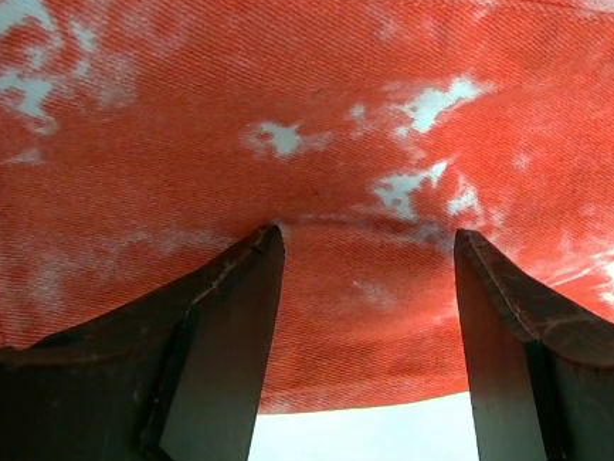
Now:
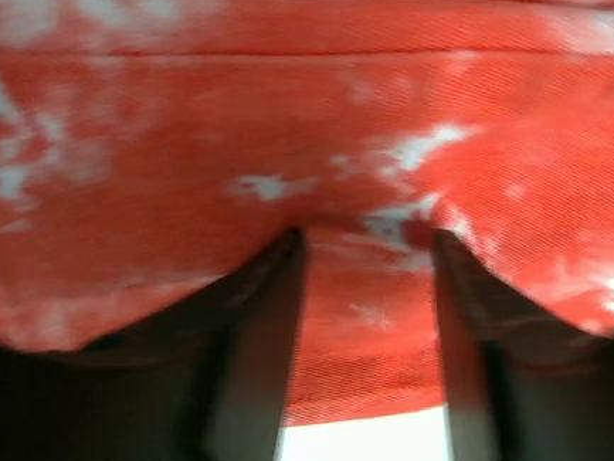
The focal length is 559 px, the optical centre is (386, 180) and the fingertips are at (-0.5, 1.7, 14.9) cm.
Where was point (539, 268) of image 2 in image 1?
[544, 243]
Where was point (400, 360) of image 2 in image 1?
[401, 346]
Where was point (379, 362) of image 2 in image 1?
[379, 347]
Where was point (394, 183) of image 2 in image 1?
[406, 146]
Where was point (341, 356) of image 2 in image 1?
[340, 339]
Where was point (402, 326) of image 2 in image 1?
[405, 306]
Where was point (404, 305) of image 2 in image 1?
[409, 283]
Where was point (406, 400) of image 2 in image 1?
[405, 389]
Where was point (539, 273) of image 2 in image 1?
[544, 248]
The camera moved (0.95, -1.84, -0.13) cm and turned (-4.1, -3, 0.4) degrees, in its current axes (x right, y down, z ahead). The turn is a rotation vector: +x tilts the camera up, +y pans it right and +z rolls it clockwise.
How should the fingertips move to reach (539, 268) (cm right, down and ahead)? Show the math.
Same point in image 1: (544, 243)
Lens distortion: small
Corrected for the turn = (544, 243) rotated by (4.1, 3, -0.4) degrees = (575, 202)
Shift in y = 202 - 268 = -66 px
Pixels from centre = 202 - 180 = 22 px
Depth = (focal length · move down - pixels from centre · move ahead) / shift = (559 · (-1.84) - 22 · (-0.13)) / (-66) = (-1028.56 - (-2.86)) / (-66) = -1025.7 / (-66) = 15.5 cm
Right of the camera = (x - centre x) · depth / focal length = (539 - 386) · 15.5 / 559 = 4.2 cm
Down from the camera = (y - centre y) · depth / focal length = (268 - 180) · 15.5 / 559 = 2.4 cm
From the fingertips = (right, down, depth) - fingertips = (4.2, 2.4, 15.5) - (-0.5, 1.7, 14.9) = (4.7, 0.7, 0.6) cm
Between the fingers? maybe
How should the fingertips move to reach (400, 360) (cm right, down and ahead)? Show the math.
Same point in image 1: (401, 346)
Lens distortion: small
Corrected for the turn = (401, 346) rotated by (4.1, 3, -0.4) degrees = (431, 303)
Shift in y = 303 - 360 = -57 px
Pixels from centre = 303 - 180 = 123 px
Depth = (focal length · move down - pixels from centre · move ahead) / shift = (559 · (-1.84) - 123 · (-0.13)) / (-57) = (-1028.56 - (-15.99)) / (-57) = -1012.57 / (-57) = 17.8 cm
Right of the camera = (x - centre x) · depth / focal length = (400 - 386) · 17.8 / 559 = 0.4 cm
Down from the camera = (y - centre y) · depth / focal length = (360 - 180) · 17.8 / 559 = 5.7 cm
From the fingertips = (right, down, depth) - fingertips = (0.4, 5.7, 17.8) - (-0.5, 1.7, 14.9) = (0.9, 4.0, 2.9) cm
Between the fingers? no
